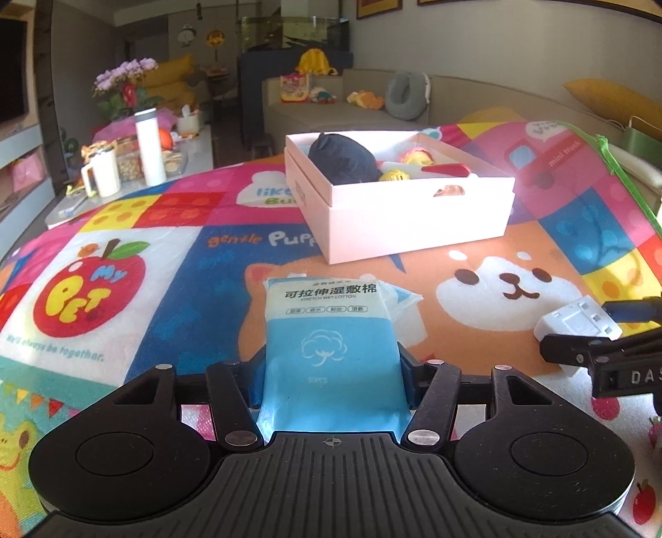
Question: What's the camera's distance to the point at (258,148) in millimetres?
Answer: 1838

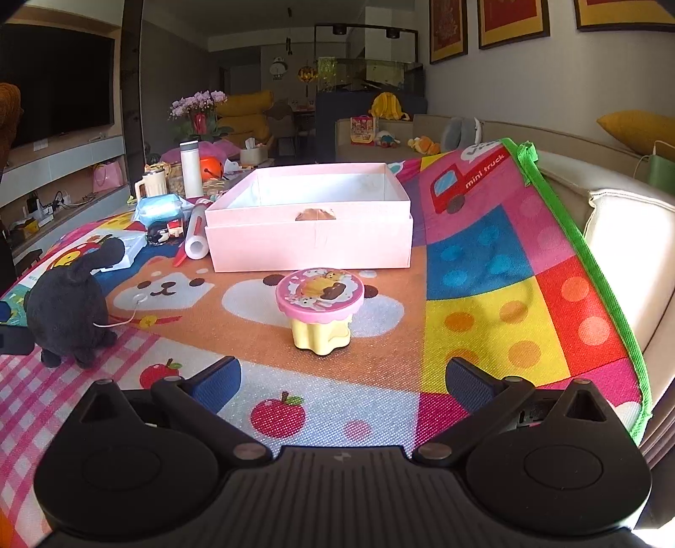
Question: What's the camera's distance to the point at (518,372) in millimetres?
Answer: 170

